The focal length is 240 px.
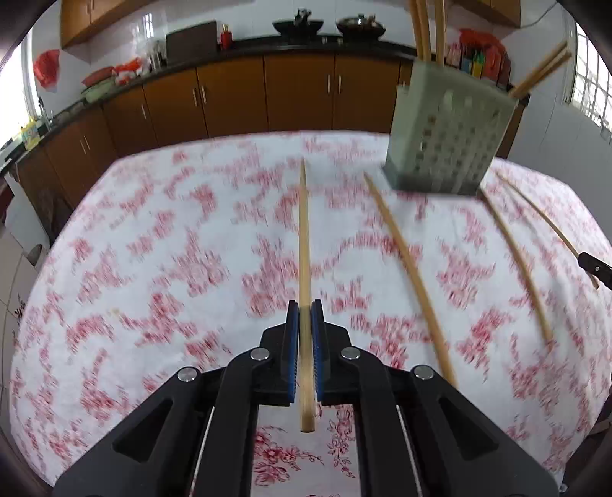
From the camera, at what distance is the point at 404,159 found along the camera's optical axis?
0.212 metres

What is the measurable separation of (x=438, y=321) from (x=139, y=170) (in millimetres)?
418

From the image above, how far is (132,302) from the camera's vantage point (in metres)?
0.148

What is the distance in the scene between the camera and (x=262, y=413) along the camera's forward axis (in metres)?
0.108

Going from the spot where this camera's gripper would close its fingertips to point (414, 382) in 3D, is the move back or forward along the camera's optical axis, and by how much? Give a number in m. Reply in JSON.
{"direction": "back", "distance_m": 0.069}

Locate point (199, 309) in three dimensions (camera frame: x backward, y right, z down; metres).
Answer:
(-0.150, -0.074, 0.042)

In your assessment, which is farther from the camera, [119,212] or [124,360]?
[119,212]

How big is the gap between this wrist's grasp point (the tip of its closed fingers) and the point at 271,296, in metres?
0.037

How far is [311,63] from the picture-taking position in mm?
965

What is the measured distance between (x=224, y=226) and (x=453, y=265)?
0.672ft

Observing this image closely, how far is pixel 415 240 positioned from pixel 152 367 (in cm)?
23.1

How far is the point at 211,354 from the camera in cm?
12.9

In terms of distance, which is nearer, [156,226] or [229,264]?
[229,264]

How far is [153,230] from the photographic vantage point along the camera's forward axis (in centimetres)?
19.9

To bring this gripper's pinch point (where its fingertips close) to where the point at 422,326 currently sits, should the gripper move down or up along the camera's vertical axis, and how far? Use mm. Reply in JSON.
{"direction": "down", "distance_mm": 19}

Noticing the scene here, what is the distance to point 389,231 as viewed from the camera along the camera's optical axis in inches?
7.84

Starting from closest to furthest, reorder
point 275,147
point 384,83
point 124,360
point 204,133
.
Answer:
1. point 124,360
2. point 275,147
3. point 384,83
4. point 204,133

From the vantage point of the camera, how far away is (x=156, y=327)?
13.7 cm

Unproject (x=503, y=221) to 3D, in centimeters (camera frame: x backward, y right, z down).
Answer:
(-20.9, 23.8, -3.3)

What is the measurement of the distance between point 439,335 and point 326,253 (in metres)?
0.106

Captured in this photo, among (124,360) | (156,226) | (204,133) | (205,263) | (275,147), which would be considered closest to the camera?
(124,360)

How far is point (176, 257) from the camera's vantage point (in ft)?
0.588

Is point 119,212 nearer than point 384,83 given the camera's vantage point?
Yes

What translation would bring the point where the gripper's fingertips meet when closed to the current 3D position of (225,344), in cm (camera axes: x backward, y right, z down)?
(-0.4, -5.0, 2.6)

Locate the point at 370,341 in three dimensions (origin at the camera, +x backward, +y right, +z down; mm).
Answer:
(-137, 41, 59)

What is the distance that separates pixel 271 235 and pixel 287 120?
4.156 ft

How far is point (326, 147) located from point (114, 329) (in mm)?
313
